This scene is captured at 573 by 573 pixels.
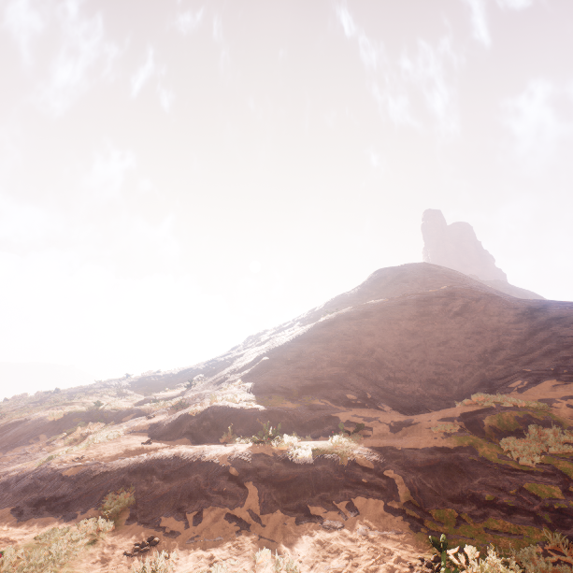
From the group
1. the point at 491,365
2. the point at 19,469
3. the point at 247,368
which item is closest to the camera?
the point at 19,469

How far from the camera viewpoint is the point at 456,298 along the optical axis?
55.8 ft

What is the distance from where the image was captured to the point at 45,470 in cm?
944

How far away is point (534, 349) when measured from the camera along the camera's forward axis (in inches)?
483

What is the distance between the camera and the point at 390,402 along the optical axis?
11825 millimetres

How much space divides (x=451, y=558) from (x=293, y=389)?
9.14 meters

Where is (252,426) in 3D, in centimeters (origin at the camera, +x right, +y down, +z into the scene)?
(-114, 485, 1018)

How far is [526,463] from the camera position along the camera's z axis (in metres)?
5.69

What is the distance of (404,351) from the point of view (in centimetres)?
1487

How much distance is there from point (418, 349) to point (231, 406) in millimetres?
9551

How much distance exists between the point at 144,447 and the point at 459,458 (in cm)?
926

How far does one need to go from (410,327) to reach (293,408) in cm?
857

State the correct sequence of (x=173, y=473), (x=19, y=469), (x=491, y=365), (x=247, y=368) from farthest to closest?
(x=247, y=368) > (x=491, y=365) > (x=19, y=469) > (x=173, y=473)

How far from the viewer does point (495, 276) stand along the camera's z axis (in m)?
75.8

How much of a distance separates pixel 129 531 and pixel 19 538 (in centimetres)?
262

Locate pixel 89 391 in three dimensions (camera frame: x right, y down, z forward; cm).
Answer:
(-1716, 923, 2616)

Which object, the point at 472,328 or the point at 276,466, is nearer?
the point at 276,466

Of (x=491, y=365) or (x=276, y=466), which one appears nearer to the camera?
(x=276, y=466)

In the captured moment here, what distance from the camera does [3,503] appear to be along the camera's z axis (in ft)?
27.8

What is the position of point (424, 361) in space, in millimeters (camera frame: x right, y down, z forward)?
(6667, 3654, 14229)

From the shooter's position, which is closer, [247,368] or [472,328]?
[472,328]

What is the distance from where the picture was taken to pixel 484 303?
16.1 metres

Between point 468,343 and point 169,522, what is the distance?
14.1 metres
